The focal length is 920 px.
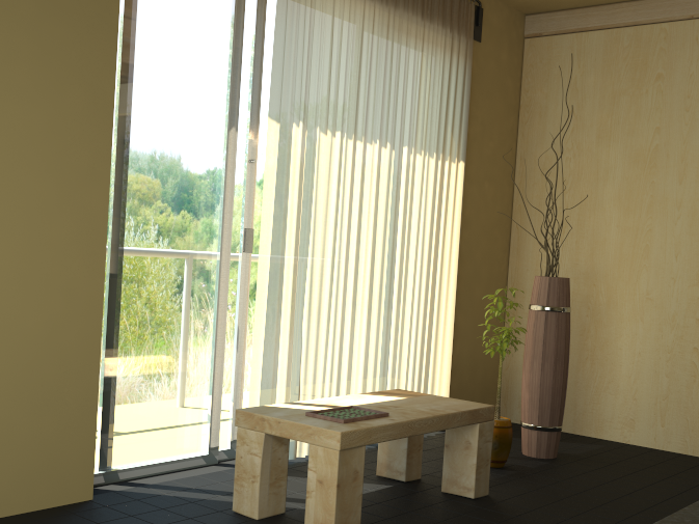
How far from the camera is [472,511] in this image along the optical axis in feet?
12.5

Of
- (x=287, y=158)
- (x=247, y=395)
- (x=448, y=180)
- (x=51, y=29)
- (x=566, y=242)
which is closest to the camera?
(x=51, y=29)

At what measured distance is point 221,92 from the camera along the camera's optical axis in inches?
166

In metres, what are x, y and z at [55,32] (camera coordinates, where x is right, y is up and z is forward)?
(-1.07, 0.83, 3.30)

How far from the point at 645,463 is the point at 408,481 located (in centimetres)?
157

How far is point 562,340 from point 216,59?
7.66 feet

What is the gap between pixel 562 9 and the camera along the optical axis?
19.7 ft

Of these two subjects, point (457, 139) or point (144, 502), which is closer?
point (144, 502)

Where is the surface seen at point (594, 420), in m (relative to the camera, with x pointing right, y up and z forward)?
(1.50, -0.98, 5.76)

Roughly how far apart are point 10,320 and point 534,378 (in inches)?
113

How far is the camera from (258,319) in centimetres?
419

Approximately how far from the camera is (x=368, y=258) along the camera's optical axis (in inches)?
191

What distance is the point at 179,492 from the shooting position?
3743 mm

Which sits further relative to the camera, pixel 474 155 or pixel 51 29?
pixel 474 155

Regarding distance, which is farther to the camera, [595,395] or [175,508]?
[595,395]

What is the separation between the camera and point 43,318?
10.9 feet

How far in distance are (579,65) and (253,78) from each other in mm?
2431

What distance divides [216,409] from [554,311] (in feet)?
6.20

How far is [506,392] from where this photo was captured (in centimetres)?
612

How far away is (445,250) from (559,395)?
1056 millimetres

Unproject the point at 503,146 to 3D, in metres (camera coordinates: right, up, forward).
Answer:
(0.98, 0.74, 6.01)

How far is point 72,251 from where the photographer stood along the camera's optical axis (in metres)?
3.40

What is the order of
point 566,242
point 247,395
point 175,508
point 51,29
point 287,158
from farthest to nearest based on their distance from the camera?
point 247,395
point 566,242
point 287,158
point 175,508
point 51,29
